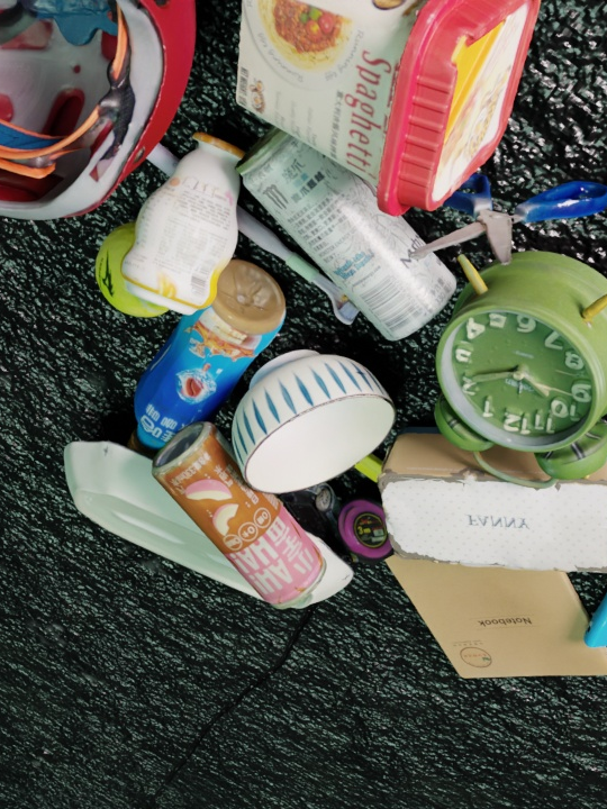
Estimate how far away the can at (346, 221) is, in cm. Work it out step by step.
Edges: (262, 137), (432, 318)
Actual size ≈ 15.2 cm
Apparent size = √((432 - 262)² + (318 - 137)²) = 248 px
Focal length ≈ 1030 px
Depth = focal length · actual size / apparent size = 1030 · 15.2 / 248 = 63.1 cm
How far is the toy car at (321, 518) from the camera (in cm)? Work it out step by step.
Edges: (299, 490), (355, 561)
Actual size ≈ 7.4 cm
Apparent size = √((355 - 299)² + (561 - 490)²) = 90 px
Depth = focal length · actual size / apparent size = 1030 · 7.4 / 90 = 84.7 cm
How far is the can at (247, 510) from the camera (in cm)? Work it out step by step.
Edges: (170, 440), (310, 599)
Actual size ≈ 15.7 cm
Apparent size = √((310 - 170)² + (599 - 440)²) = 212 px
Depth = focal length · actual size / apparent size = 1030 · 15.7 / 212 = 76.3 cm
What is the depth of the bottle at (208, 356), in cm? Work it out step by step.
Edges: (269, 274), (134, 448)
Actual size ≈ 16.4 cm
Apparent size = √((269 - 134)² + (448 - 274)²) = 220 px
Depth = focal length · actual size / apparent size = 1030 · 16.4 / 220 = 76.8 cm
